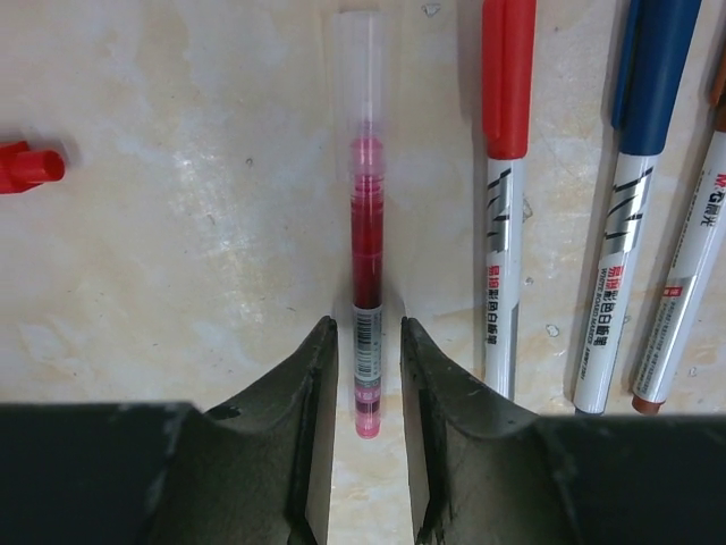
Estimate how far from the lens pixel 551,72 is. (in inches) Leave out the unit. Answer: 4.6
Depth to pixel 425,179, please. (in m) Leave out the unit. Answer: 0.132
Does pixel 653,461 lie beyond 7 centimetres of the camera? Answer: no
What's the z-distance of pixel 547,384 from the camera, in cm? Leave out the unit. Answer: 16.6
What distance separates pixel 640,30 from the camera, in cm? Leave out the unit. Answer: 10.8
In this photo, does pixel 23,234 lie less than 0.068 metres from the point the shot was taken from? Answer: no
